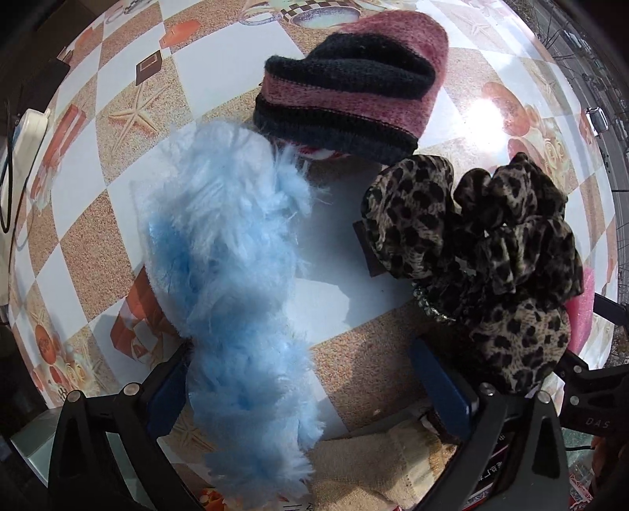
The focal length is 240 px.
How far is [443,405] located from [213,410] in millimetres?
86

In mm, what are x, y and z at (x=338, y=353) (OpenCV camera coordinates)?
(14, 41, 109)

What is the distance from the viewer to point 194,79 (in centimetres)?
9.0

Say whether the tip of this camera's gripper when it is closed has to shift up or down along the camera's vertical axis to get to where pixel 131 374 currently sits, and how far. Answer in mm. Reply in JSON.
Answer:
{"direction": "down", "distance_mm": 34}

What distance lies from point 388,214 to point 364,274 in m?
0.036

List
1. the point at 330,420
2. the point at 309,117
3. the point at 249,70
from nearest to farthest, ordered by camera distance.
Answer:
1. the point at 309,117
2. the point at 249,70
3. the point at 330,420

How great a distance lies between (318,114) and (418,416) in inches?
6.11

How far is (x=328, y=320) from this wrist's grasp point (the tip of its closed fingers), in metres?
0.027

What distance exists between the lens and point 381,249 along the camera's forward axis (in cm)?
8.0

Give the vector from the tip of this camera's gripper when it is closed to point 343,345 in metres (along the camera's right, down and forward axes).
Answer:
(0.017, 0.002, -0.022)

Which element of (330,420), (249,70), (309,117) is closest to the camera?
(309,117)

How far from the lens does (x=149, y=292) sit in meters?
0.106

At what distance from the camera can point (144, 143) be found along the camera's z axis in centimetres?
9.4

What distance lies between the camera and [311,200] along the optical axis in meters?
0.100

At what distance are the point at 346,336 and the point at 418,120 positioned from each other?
0.310ft

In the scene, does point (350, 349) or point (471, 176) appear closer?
point (471, 176)

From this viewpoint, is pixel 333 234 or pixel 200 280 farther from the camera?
pixel 333 234

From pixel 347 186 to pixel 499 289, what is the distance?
0.073m

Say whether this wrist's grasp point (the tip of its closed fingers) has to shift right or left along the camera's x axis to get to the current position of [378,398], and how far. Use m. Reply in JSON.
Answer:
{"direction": "right", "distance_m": 0.038}

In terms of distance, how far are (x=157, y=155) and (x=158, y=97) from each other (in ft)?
0.131

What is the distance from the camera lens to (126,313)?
0.352ft

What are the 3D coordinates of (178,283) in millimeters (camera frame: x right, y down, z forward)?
(-43, 5, 71)

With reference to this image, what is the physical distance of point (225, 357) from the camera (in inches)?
2.83

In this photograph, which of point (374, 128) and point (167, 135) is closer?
point (374, 128)

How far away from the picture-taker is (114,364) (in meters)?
0.112

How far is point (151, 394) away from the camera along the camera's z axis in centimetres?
6.2

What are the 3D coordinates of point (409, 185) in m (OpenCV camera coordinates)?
(0.033, -0.027, 0.071)
